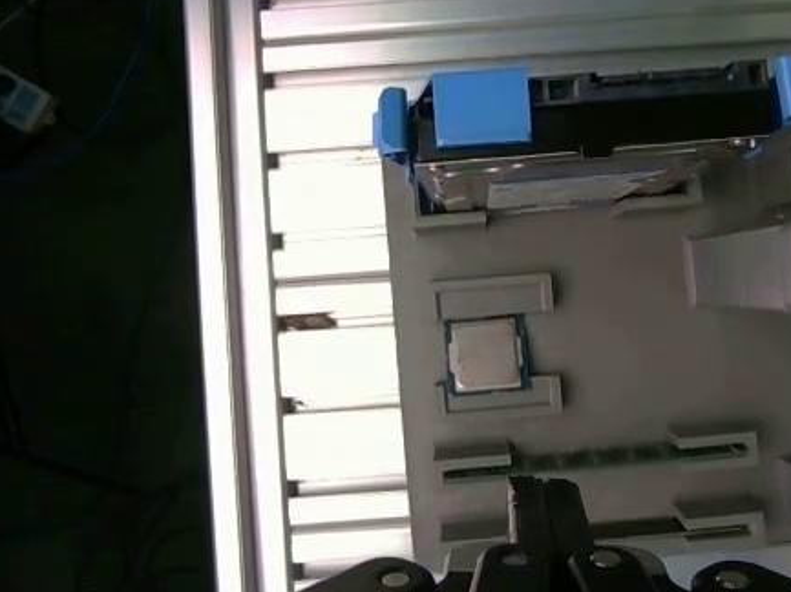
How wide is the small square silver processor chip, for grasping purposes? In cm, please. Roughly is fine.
~3 centimeters
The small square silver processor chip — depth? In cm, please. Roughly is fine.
~33 centimeters
